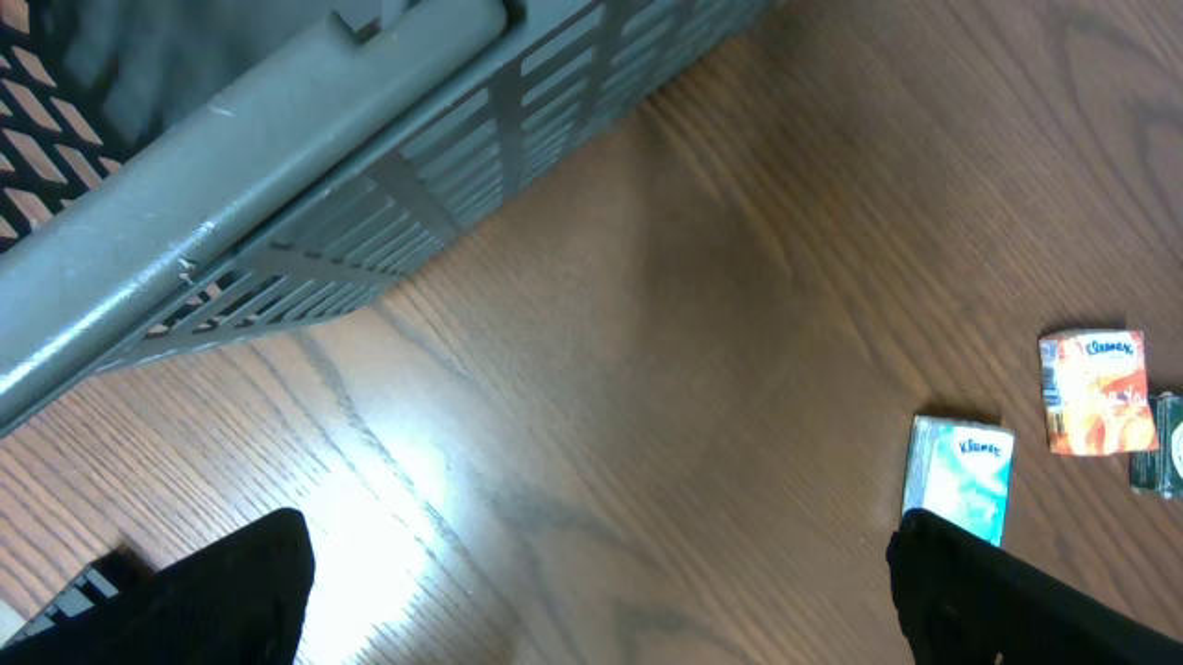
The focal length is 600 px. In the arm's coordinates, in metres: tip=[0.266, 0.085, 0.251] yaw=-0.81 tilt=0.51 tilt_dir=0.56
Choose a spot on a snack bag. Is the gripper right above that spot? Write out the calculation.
Snack bag: at (1095, 359)
Spot straight below the gripper: (544, 410)
Gap right in the image: about 0.326 m
Gap up in the image: about 0.033 m
Image right, in the arm's axes = (cos(yaw), sin(yaw)) = (cos(-0.81), sin(-0.81)) = (0.689, -0.724)
Image up, in the arm's axes = (-sin(yaw), cos(yaw)) = (0.724, 0.689)
Move = gap right * image right + gap up * image up = 0.326 * (0.689, -0.724) + 0.033 * (0.724, 0.689) = (0.249, -0.213) m
Goal = tip + move = (0.266, 0.085) + (0.249, -0.213) = (0.515, -0.128) m
Length of the move = sqrt(0.249^2 + (-0.213)^2) = 0.328 m
Lined up (within 0.02 m)? 0.328 >= 0.02, so no
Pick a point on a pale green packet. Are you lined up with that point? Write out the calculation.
Pale green packet: at (958, 451)
Spot straight below the gripper: (544, 410)
Gap right in the image: about 0.238 m
Gap up in the image: about -0.021 m
Image right, in the arm's axes = (cos(yaw), sin(yaw)) = (cos(-0.81), sin(-0.81)) = (0.689, -0.724)
Image up, in the arm's axes = (-sin(yaw), cos(yaw)) = (0.724, 0.689)
Move = gap right * image right + gap up * image up = 0.238 * (0.689, -0.724) + (-0.021) * (0.724, 0.689) = (0.149, -0.187) m
Goal = tip + move = (0.266, 0.085) + (0.149, -0.187) = (0.415, -0.102) m
Length of the move = sqrt(0.149^2 + (-0.187)^2) = 0.239 m
Lined up (within 0.02 m)? 0.239 >= 0.02, so no
